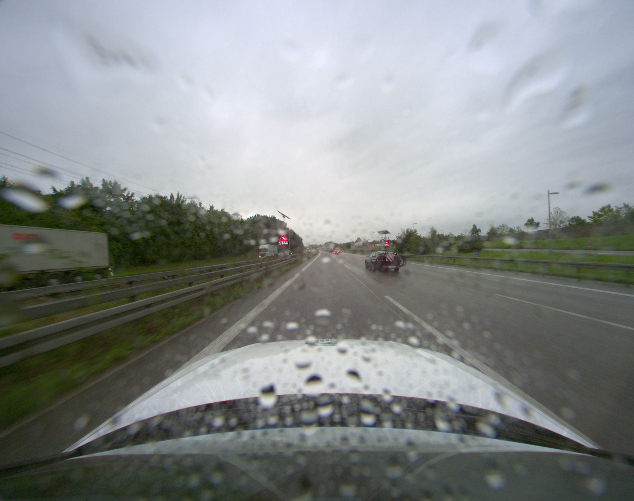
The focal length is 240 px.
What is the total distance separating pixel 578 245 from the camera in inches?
1165

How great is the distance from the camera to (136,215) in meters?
36.6

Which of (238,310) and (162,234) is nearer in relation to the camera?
(238,310)

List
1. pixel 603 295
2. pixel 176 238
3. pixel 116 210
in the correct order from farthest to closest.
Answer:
pixel 176 238
pixel 116 210
pixel 603 295

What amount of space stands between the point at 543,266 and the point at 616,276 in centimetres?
287

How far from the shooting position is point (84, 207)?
31.2m

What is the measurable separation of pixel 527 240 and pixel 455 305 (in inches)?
2248

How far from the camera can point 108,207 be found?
32830 millimetres

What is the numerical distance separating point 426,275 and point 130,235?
36.6 m

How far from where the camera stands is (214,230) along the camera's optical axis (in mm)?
57990

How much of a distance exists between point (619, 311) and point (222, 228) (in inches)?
2699

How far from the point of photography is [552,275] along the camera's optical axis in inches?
517

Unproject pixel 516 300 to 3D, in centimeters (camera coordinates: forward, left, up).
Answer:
(685, -563, -147)

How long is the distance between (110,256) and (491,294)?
78.3 ft

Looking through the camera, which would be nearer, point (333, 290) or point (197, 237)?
point (333, 290)

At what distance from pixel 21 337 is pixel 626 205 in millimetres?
103918

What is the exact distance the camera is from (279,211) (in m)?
28.3

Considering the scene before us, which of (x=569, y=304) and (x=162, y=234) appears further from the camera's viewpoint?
(x=162, y=234)

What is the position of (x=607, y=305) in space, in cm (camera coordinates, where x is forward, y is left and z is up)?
(615, -743, -144)

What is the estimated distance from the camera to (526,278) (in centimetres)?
1203

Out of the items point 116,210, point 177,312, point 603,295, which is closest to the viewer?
point 177,312

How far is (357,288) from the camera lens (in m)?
9.74

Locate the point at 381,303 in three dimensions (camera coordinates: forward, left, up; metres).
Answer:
(6.83, -1.74, -1.54)
